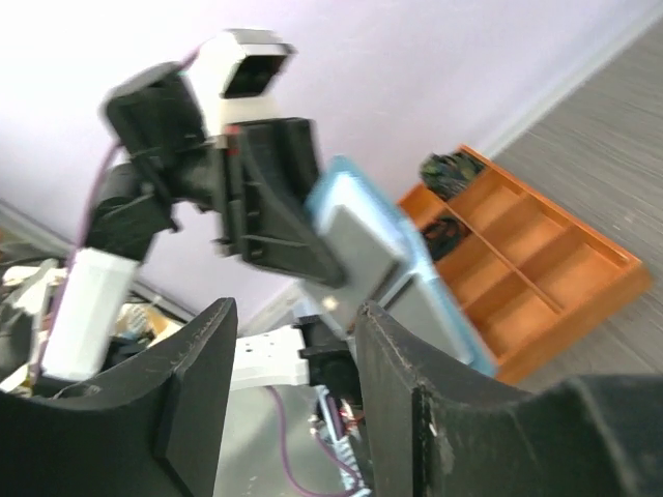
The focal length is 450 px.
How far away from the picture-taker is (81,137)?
642mm

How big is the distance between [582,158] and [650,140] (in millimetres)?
74

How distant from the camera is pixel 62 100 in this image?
60.9 centimetres

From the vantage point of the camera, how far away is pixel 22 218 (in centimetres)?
66.7

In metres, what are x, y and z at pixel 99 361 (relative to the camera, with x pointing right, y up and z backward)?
(-0.248, -0.121, -0.460)

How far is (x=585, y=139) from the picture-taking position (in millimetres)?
641

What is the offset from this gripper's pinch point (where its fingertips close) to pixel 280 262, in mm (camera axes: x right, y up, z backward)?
(-24, 10, -169)

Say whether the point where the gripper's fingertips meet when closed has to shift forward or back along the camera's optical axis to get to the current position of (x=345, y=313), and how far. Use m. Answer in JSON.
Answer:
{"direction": "forward", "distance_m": 0.157}

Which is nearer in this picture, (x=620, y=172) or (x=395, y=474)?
(x=395, y=474)

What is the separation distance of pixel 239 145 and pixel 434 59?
53.7 cm

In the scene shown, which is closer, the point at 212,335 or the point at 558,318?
the point at 212,335

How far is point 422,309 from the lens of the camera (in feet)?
0.892

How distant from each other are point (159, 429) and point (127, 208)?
33.2 cm

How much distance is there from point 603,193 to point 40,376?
0.684 metres

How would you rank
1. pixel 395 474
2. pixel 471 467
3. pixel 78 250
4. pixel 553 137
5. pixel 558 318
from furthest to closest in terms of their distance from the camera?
pixel 553 137 > pixel 558 318 > pixel 78 250 > pixel 395 474 > pixel 471 467

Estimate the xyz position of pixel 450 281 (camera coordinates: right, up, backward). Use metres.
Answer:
(0.165, -0.046, -0.639)

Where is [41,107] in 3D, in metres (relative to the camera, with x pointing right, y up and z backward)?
(-0.410, 0.201, -0.606)

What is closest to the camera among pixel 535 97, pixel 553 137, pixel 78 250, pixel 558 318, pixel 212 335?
pixel 212 335

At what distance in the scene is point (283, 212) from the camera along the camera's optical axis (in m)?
0.295

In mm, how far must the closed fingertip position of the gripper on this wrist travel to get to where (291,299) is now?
732

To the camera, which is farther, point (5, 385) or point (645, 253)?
point (5, 385)

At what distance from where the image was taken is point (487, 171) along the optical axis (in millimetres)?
662

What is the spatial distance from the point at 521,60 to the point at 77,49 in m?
0.682

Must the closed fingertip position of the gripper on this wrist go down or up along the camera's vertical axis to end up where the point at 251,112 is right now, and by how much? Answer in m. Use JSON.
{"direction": "up", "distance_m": 0.117}

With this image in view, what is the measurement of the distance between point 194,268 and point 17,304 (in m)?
0.287

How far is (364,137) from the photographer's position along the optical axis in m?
0.767

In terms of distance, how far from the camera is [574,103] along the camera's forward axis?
2.270ft
